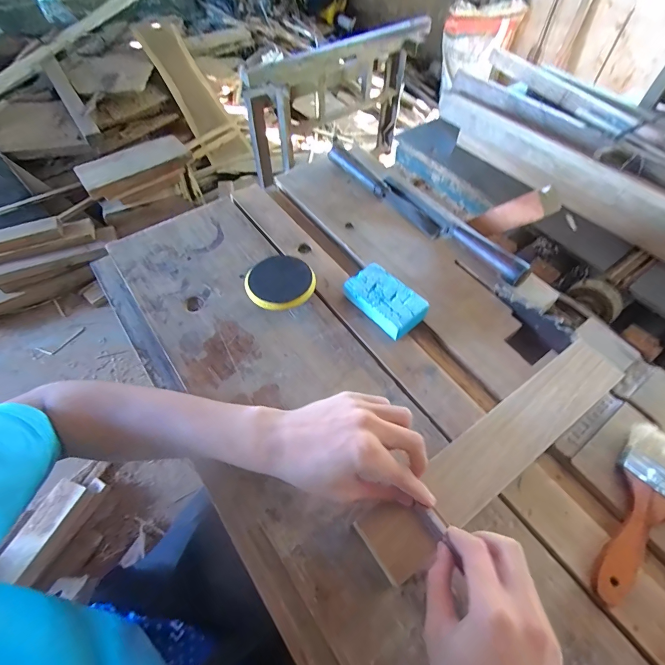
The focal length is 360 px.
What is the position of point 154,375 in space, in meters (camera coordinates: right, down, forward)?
(-0.220, 0.053, 0.441)

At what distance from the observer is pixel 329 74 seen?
131.2 cm

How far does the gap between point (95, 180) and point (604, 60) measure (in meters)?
2.738

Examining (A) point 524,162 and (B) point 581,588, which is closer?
(B) point 581,588

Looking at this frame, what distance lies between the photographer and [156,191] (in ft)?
5.409

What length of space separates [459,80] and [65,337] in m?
1.758

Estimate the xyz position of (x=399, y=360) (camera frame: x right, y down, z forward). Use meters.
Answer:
(0.083, 0.034, 0.440)

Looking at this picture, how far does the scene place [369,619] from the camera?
30.3 centimetres

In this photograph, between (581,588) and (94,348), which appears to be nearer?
(581,588)

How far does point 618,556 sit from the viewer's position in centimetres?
32.6

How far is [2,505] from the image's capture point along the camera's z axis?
276 millimetres

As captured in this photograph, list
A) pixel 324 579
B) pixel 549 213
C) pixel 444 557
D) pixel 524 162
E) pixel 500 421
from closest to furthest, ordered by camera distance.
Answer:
1. pixel 444 557
2. pixel 324 579
3. pixel 500 421
4. pixel 549 213
5. pixel 524 162

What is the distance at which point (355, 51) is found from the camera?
1.343 m

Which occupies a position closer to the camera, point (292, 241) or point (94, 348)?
point (292, 241)

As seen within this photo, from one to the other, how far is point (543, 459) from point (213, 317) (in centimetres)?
42.7

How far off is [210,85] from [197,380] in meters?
2.339

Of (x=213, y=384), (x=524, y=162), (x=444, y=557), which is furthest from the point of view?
(x=524, y=162)

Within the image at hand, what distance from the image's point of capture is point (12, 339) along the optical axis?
158.9 centimetres

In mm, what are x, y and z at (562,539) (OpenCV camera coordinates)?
(218, 196, 338)

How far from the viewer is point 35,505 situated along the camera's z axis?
114.9 centimetres

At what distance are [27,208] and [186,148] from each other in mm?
806

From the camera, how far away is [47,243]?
5.008ft

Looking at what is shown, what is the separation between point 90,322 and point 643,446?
73.26 inches
